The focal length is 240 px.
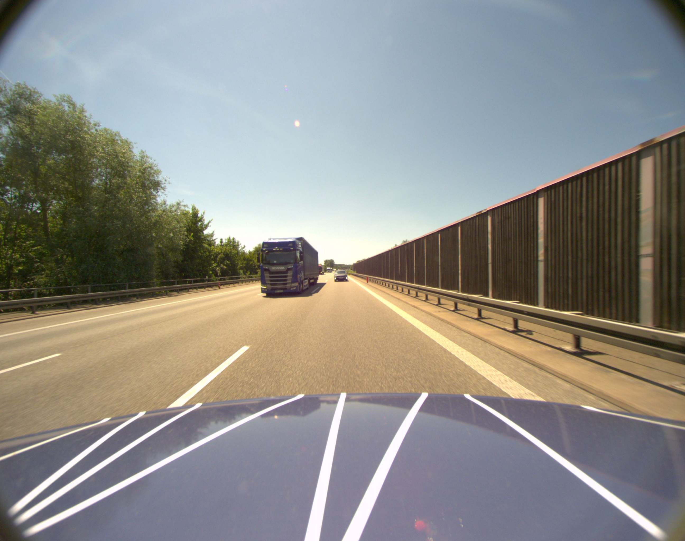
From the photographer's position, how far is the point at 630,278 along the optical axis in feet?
13.4

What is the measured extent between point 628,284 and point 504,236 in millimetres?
3338

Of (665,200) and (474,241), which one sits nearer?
(665,200)

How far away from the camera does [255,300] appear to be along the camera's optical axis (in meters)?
14.3

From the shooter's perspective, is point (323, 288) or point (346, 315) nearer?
point (346, 315)

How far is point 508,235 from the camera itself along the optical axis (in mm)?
6961

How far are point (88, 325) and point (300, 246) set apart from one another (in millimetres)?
10677

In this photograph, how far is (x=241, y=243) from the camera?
211 ft

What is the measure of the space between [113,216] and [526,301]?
2340 cm

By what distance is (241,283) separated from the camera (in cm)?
3347

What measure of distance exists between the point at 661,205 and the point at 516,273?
126 inches

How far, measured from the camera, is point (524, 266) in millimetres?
6399

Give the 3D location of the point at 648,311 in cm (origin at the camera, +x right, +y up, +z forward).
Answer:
(483, -61, 382)

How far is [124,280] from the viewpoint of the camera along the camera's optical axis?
724 inches

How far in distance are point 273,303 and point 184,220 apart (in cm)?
2082

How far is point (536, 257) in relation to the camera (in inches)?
236

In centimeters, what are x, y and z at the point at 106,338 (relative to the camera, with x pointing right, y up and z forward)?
(-647, -179, 655)

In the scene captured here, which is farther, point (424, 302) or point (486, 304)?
point (424, 302)

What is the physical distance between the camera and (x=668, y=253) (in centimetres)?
359

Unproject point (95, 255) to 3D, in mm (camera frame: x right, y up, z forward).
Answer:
(-17231, 1218, 16673)

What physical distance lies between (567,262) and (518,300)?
1.72 metres

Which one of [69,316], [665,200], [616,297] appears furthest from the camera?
[69,316]

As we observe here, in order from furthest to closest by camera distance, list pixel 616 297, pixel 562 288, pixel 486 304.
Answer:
1. pixel 486 304
2. pixel 562 288
3. pixel 616 297
